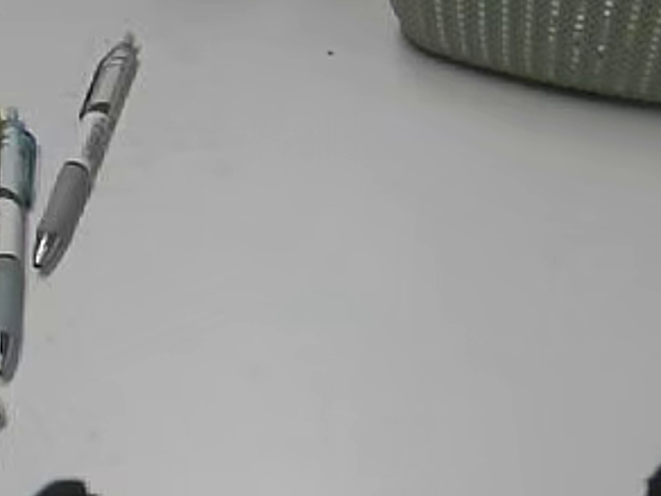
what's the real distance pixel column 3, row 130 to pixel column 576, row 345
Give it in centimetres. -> 26.6 centimetres
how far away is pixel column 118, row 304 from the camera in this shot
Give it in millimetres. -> 439 millimetres
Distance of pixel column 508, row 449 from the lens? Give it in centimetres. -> 38.4 centimetres
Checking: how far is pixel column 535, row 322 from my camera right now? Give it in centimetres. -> 42.0 centimetres
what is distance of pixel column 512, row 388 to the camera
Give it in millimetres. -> 401 millimetres
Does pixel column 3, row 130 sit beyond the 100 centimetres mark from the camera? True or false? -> false
